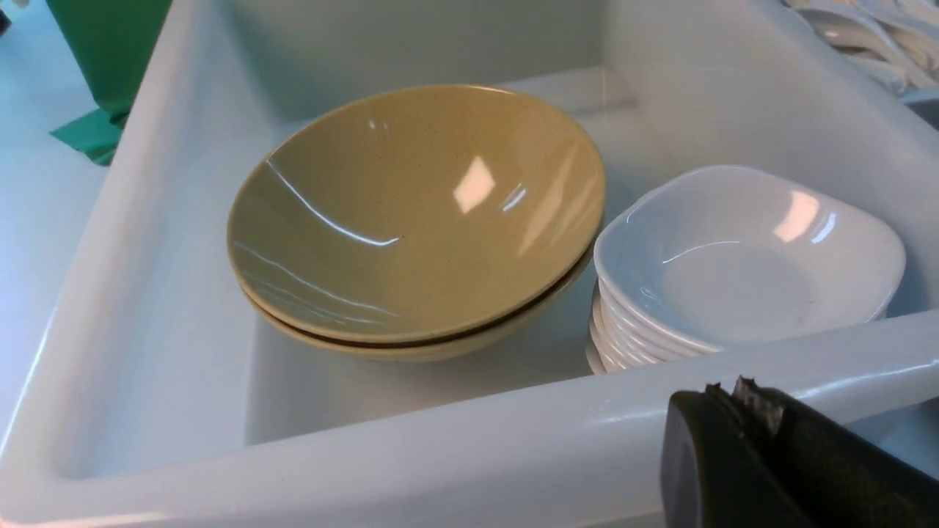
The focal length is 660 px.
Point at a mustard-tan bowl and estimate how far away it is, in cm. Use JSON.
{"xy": [415, 215], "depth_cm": 46.3}
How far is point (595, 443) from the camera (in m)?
0.208
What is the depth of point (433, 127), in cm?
46.2
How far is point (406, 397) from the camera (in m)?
0.399
